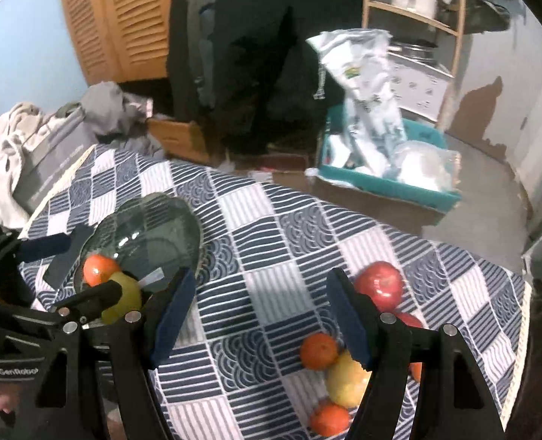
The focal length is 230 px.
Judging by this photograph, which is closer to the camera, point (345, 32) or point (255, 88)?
point (345, 32)

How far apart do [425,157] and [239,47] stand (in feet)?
1.574

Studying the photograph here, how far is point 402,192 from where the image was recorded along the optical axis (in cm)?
44.4

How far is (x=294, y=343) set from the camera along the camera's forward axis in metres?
0.266

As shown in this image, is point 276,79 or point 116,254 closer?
point 116,254

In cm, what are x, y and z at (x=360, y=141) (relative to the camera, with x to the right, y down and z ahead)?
(20.8, -17.9, 48.8)

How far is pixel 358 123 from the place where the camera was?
1.562 feet

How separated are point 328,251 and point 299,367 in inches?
6.71

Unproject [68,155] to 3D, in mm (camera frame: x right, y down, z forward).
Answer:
(-587, -184, 464)

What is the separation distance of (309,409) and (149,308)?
259 mm

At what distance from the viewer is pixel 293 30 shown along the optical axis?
1.299ft

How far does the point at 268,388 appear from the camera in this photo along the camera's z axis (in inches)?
9.06

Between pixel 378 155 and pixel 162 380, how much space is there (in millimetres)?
586

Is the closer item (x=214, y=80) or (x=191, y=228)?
(x=191, y=228)

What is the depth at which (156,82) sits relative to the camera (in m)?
0.805

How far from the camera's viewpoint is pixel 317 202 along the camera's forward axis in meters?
0.366

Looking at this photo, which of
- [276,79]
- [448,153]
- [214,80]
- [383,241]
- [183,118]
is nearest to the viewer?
[383,241]

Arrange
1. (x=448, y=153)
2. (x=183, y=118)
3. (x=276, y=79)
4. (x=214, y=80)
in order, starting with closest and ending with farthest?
(x=448, y=153), (x=214, y=80), (x=276, y=79), (x=183, y=118)

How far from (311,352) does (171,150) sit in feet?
3.272

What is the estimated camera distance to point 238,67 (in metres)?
0.442

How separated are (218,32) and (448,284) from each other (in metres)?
0.666

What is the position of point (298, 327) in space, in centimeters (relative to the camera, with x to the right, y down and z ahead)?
(3.7, 14.0, 27.8)

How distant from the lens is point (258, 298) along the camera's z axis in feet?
0.955
